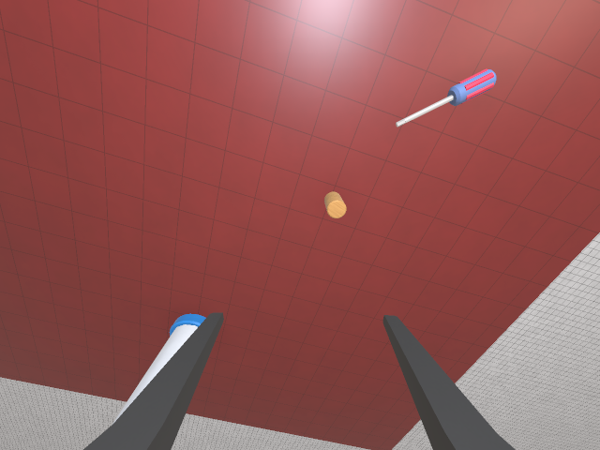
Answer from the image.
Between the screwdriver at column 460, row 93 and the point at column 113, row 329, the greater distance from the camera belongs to the point at column 113, row 329.
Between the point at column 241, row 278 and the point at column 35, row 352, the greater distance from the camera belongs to the point at column 35, row 352.
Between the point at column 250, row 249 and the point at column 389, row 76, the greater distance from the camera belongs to the point at column 250, row 249.
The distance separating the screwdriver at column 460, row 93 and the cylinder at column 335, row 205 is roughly 0.199 m.
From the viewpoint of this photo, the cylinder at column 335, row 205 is 0.290 m away.
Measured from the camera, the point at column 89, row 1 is 0.251 m away.
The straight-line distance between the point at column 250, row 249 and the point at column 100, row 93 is 0.296 m.
